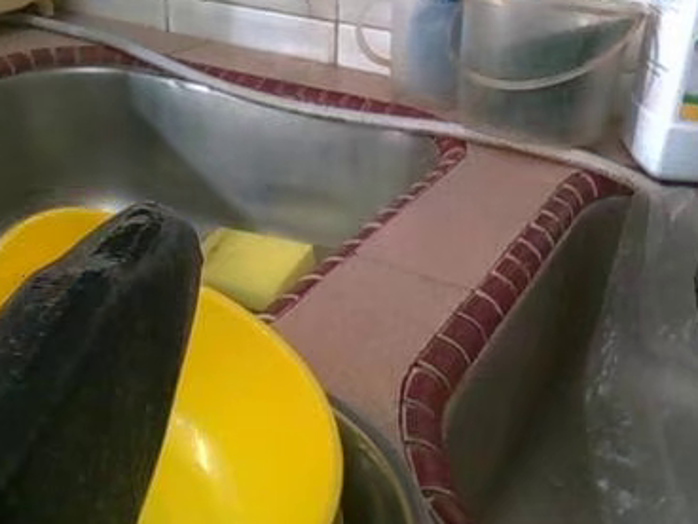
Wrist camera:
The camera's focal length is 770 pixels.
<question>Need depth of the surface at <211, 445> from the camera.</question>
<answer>About 20.4 cm from the camera.</answer>
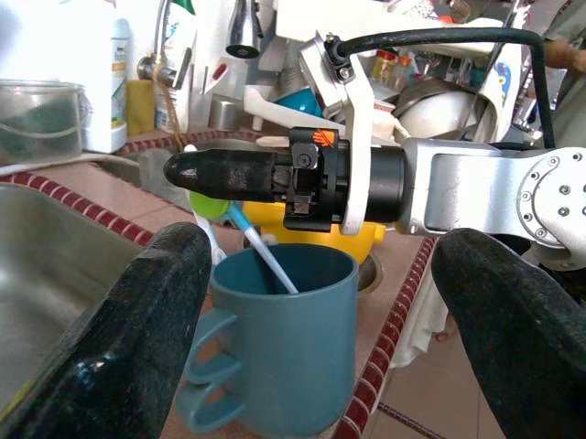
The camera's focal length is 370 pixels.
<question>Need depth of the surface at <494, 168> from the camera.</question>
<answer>About 19.8 cm from the camera.</answer>
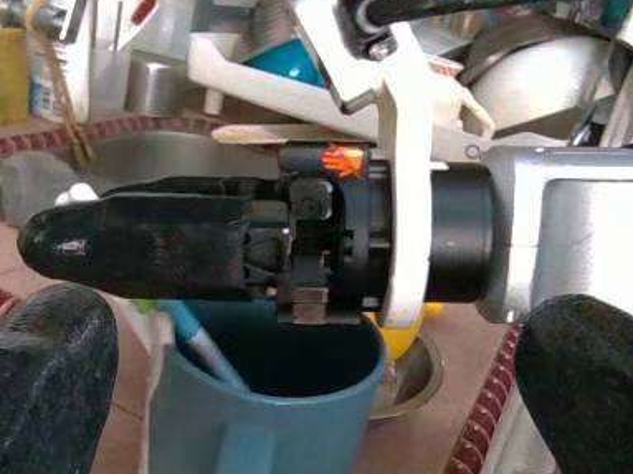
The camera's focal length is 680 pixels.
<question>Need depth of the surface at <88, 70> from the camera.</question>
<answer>About 69.8 cm from the camera.</answer>
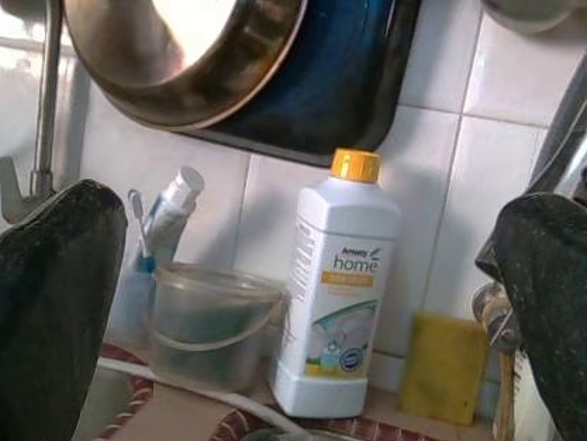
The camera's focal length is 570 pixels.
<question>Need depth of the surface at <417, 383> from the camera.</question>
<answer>About 51.8 cm from the camera.</answer>
